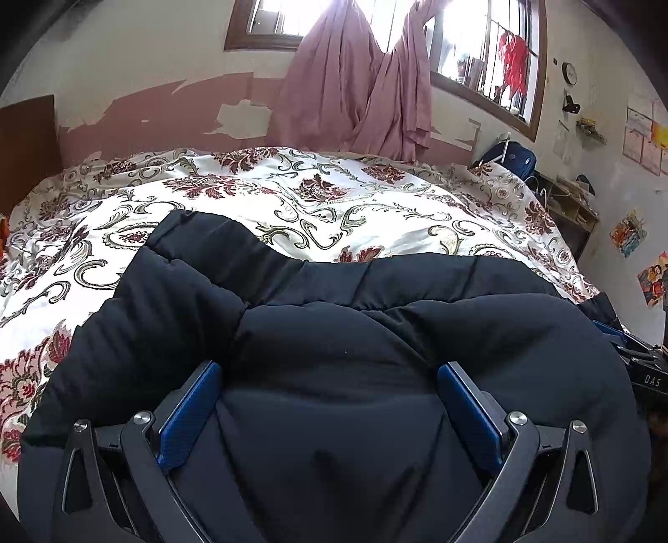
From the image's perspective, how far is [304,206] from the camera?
18.97 inches

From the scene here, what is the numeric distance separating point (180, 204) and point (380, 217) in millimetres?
283

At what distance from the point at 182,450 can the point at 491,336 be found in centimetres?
14.5

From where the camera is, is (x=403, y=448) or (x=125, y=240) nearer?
(x=403, y=448)

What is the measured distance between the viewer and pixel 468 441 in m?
0.074

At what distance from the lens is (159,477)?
3.9 cm

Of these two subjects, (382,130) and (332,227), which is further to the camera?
(382,130)

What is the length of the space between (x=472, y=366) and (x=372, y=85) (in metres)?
1.088

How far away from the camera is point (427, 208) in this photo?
370 mm

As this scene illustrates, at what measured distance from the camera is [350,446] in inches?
3.23

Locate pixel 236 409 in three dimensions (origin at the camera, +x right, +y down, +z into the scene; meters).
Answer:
(-0.041, 0.051, 0.097)

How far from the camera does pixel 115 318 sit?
0.089m

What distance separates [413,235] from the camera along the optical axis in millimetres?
331

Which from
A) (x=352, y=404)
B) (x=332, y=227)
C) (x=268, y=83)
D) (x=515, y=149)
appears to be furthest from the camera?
(x=515, y=149)

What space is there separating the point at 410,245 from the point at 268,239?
18.0 cm

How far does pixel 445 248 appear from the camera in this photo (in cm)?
30.5

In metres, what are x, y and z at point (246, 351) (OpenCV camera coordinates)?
(-0.038, 0.028, 0.110)

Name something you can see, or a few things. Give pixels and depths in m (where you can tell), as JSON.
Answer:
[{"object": "black padded jacket", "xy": [334, 334], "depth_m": 0.112}, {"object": "bed", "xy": [292, 196]}]
